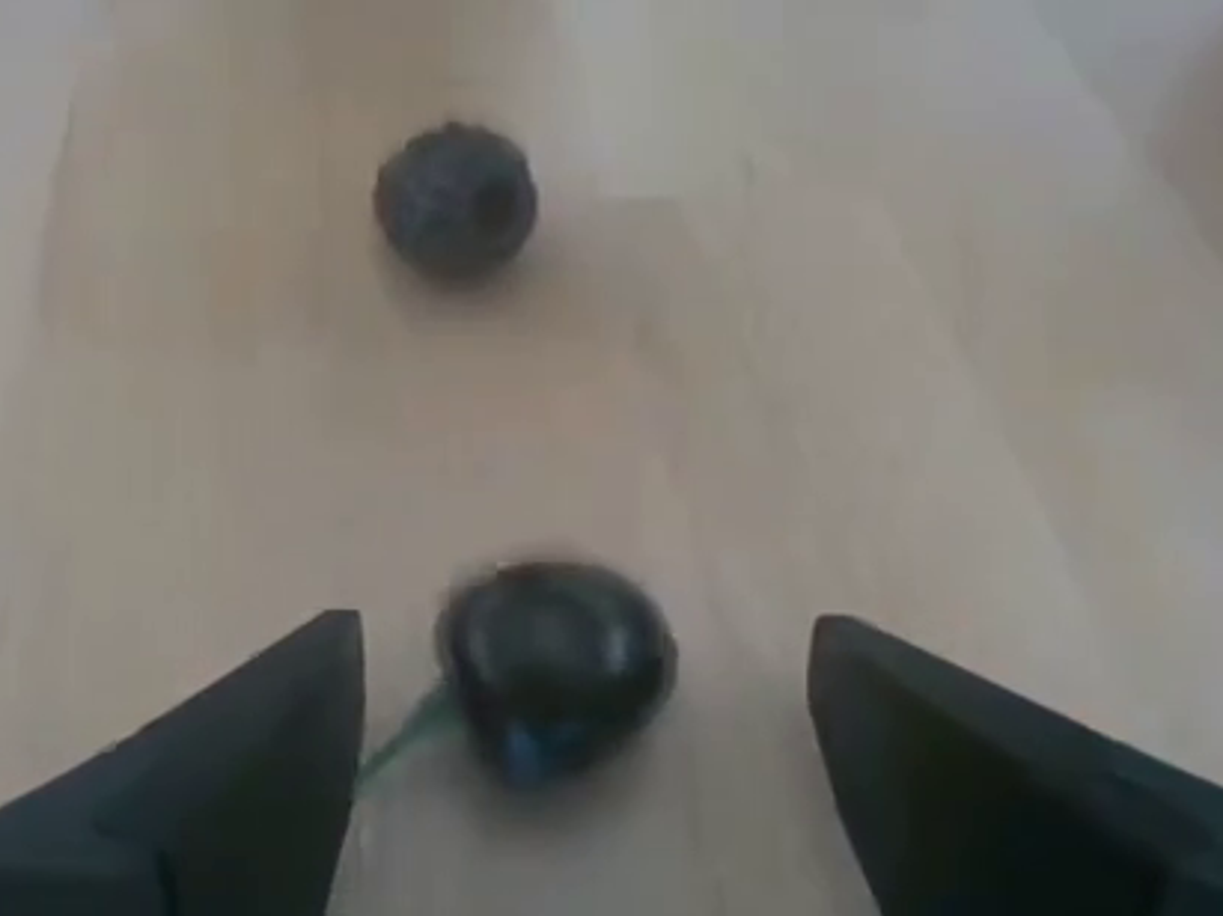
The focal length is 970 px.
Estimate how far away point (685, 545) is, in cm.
12.0
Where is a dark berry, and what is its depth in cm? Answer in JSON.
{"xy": [557, 667], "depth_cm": 9.4}
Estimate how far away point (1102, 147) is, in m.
0.166
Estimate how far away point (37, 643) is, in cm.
11.5
